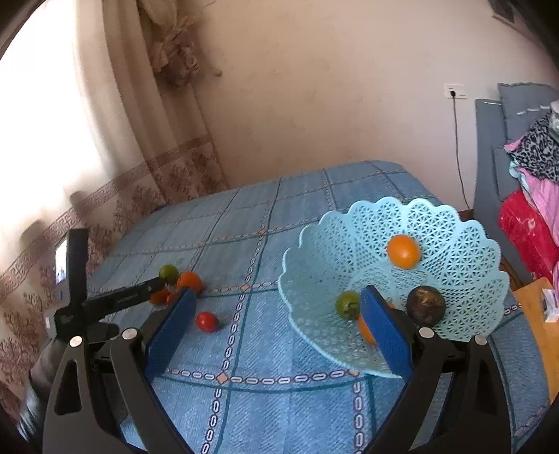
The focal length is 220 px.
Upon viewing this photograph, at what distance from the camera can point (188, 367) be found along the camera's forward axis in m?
0.188

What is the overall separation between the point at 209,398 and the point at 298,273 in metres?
0.157

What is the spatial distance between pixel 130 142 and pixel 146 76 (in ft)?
1.148

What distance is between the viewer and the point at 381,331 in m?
0.081

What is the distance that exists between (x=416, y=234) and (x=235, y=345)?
0.798ft

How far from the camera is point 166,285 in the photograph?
323mm

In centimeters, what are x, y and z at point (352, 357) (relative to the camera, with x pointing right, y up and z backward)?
(4.8, -8.6, -11.9)

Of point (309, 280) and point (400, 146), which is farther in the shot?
point (400, 146)

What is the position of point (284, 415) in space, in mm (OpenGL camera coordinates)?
(5, -157, -130)

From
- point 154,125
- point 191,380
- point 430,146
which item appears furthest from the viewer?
point 430,146

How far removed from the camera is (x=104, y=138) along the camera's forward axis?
1.792ft

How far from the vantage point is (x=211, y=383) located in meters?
0.169

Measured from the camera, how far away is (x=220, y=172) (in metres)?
1.263

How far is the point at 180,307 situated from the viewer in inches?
3.46

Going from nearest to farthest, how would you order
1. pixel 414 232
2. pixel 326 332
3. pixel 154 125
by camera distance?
1. pixel 326 332
2. pixel 414 232
3. pixel 154 125

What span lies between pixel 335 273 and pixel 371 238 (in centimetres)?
6.7

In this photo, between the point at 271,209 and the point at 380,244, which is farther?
the point at 271,209

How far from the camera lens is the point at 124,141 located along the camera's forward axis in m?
0.603

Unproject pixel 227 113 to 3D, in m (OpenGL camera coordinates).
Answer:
(-0.296, 0.657, -1.103)

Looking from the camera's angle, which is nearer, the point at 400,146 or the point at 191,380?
the point at 191,380

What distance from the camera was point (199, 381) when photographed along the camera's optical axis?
17.3 centimetres

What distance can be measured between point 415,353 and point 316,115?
1198 mm

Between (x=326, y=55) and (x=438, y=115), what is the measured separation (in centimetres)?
73.2
